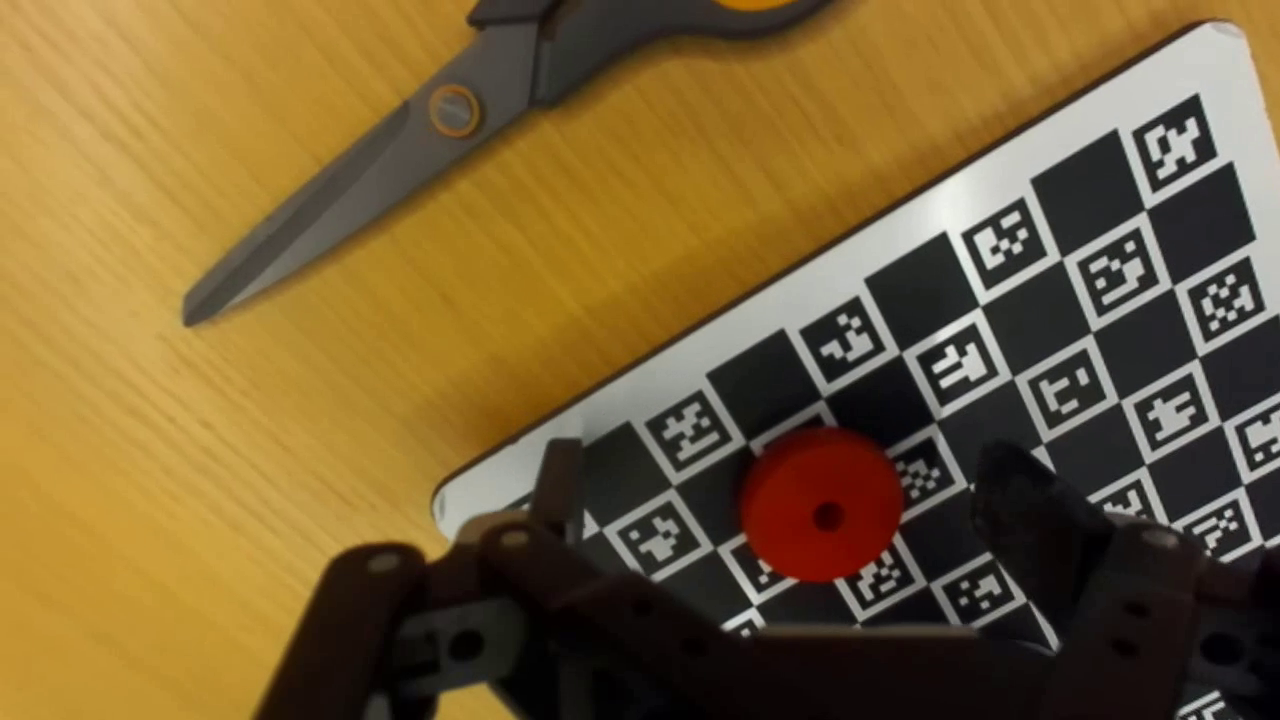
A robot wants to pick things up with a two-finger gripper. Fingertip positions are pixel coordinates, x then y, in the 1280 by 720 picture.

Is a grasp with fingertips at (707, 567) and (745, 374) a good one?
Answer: No

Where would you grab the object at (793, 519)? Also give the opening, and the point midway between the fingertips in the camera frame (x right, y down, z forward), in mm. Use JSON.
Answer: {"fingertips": [[704, 558], [925, 426]], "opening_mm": 59, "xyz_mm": [39, 30, 168]}

